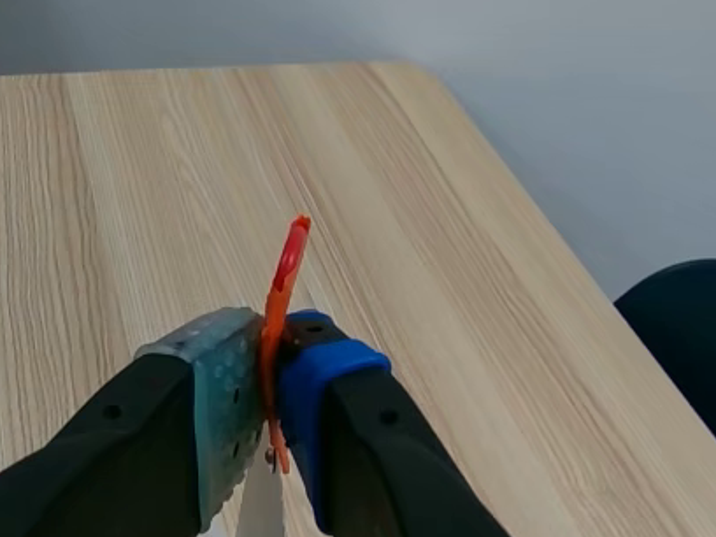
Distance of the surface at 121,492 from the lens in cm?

Roughly 7.9cm.

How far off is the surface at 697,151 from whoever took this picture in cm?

Roughly 78.0cm.

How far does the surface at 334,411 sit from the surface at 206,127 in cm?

Roughly 57.2cm.

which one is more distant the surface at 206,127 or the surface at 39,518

The surface at 206,127.

